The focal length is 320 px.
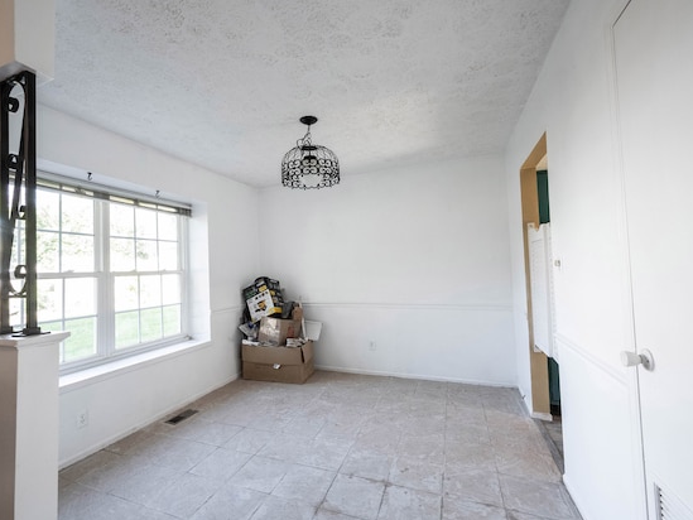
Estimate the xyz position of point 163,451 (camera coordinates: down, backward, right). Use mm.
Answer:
(1402, -2232, -1350)

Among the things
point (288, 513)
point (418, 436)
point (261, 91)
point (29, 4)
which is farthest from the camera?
point (418, 436)

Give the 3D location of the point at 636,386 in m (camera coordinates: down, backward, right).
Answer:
(0.42, -1.12, 0.96)

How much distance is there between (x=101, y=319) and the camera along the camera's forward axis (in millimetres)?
2576

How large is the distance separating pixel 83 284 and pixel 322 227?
8.41 ft

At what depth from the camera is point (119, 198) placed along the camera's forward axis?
2701 mm

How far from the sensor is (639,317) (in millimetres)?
1081

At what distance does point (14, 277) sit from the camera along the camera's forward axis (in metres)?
1.07

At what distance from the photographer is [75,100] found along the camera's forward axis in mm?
1978

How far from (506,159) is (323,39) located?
2.51 meters

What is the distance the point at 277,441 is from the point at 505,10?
9.76 ft

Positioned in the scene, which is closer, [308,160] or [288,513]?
[288,513]

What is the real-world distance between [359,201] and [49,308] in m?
3.15

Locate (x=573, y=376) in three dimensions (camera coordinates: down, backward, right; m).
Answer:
(0.62, -1.75, 1.19)

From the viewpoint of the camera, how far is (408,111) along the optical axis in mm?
2445

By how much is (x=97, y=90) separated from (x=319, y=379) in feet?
11.0

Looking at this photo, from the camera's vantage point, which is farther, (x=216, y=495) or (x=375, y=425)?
(x=375, y=425)

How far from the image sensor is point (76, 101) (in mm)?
1995

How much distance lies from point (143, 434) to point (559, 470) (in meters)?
3.02

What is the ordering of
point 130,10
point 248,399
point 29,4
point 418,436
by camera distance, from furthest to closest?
point 248,399, point 418,436, point 130,10, point 29,4

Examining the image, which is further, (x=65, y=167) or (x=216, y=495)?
(x=65, y=167)

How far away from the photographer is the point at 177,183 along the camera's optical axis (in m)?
3.06

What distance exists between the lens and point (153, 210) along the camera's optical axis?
3035mm
